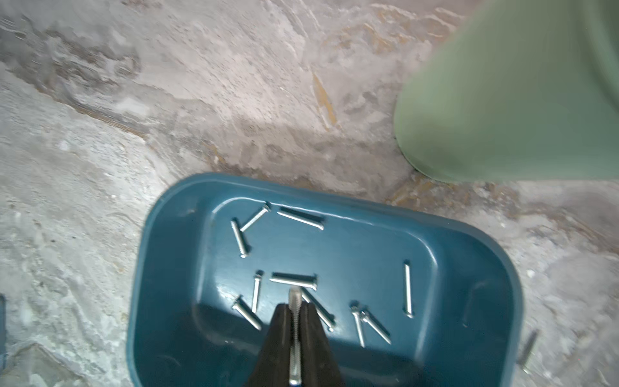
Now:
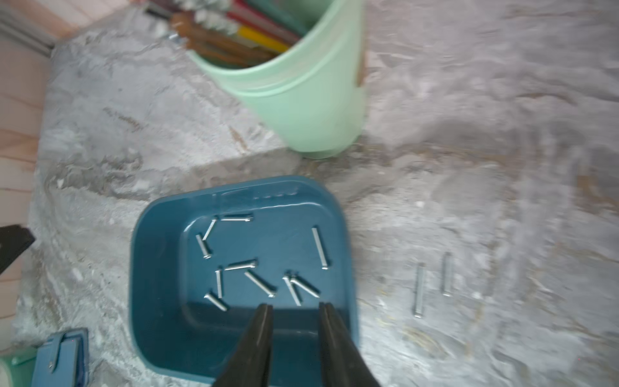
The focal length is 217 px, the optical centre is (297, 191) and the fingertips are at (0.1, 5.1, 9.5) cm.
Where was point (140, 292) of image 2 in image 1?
[149, 287]
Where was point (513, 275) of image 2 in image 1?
[585, 365]
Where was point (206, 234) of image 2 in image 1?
[246, 224]
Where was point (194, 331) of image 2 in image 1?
[204, 341]
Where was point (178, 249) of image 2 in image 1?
[200, 233]
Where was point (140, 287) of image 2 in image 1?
[149, 280]
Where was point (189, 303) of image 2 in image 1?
[202, 305]
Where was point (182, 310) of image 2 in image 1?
[192, 311]
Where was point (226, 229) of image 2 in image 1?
[278, 226]
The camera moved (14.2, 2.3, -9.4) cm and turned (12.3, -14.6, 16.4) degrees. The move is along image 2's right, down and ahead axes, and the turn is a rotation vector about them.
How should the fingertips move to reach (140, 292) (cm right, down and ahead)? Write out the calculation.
Same point in image 1: (149, 287)
Lens distortion: small
With the camera's turn undone = (149, 287) rotated by (-12.3, 14.6, -16.4) degrees = (243, 366)
Disparity in x = 243 - 140 = 103 px
Pixels from centre = 243 - 297 = -54 px
Depth = (focal length × move right - pixels from centre × move ahead) / disparity = (217 × 14.2 - (-54) × (-9.4)) / 103 = (3081.4 - 507.6) / 103 = 2573.8 / 103 = 25.0 cm
Right of the camera ≈ -18.1 cm
Down from the camera ≈ 10.9 cm
Offset = (right, down, depth) - fingertips = (-18.1, 10.9, 25.0) - (0.1, 5.1, 9.5) = (-18.2, 5.8, 15.5) cm
Between the fingers? no
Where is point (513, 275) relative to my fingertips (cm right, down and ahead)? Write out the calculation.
Same point in image 1: (585, 365)
Lens distortion: small
With the camera's turn undone = (585, 365) rotated by (-12.3, 14.6, -16.4) degrees = (1099, 435)
Disparity in x = 1099 - 513 = 586 px
Pixels from centre = 1099 - 297 = 802 px
Depth = (focal length × move right - pixels from centre × move ahead) / disparity = (217 × 14.2 - 802 × (-9.4)) / 586 = (3081.4 - (-7538.8)) / 586 = 10620.2 / 586 = 18.1 cm
Right of the camera ≈ 18.1 cm
Down from the camera ≈ 6.6 cm
Offset = (right, down, depth) - fingertips = (18.1, 6.6, 18.1) - (0.1, 5.1, 9.5) = (18.0, 1.5, 8.6) cm
Between the fingers? no
